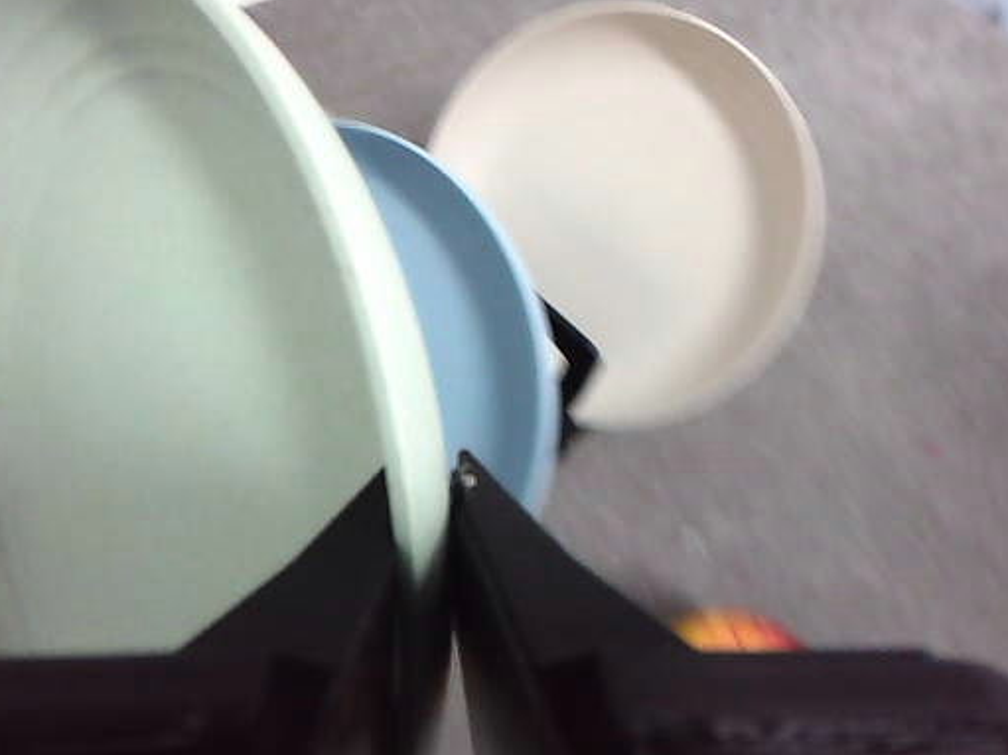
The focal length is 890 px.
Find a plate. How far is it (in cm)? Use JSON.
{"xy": [640, 152], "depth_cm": 44.0}
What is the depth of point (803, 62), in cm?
73.9
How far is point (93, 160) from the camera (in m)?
0.190
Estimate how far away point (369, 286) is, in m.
0.099
